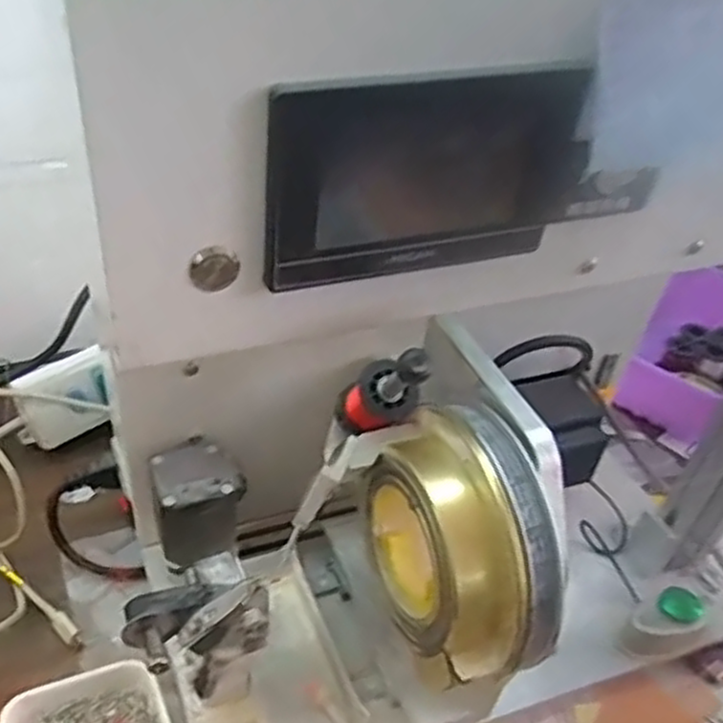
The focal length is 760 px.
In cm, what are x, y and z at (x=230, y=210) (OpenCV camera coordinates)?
(-5.3, -6.0, 31.5)

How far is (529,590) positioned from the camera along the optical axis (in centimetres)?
28.5

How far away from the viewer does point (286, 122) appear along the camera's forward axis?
29.7 cm

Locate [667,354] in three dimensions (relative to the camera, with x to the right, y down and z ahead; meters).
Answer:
(0.260, -0.003, 0.682)

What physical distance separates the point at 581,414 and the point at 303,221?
0.227 m

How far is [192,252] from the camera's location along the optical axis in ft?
1.048

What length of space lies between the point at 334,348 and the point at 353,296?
6.6 centimetres

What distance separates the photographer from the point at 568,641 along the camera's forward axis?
441mm

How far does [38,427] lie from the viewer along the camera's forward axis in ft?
1.742

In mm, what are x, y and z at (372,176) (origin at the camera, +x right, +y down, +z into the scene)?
(4, -92, 402)

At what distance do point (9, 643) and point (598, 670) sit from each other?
347 millimetres

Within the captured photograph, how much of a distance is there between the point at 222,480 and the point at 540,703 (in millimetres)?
224

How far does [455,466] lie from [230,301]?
0.393 ft

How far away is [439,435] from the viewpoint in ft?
1.058

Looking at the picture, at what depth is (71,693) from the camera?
383 millimetres

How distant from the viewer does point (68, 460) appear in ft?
1.777

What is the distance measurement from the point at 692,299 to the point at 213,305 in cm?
50.8

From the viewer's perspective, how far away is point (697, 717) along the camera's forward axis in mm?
441
